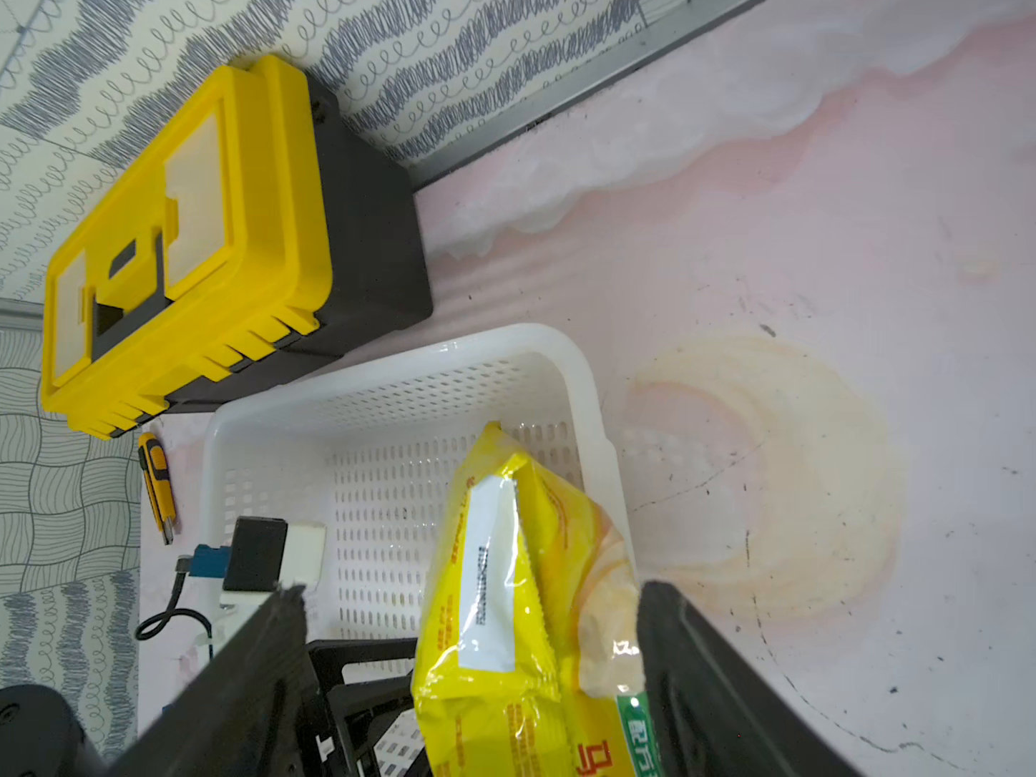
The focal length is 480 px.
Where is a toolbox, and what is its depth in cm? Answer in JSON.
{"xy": [242, 262], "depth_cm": 27.6}
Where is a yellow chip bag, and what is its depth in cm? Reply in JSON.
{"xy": [528, 680], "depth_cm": 15.5}
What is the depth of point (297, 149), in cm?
31.4
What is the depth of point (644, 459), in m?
0.309
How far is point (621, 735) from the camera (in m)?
0.168
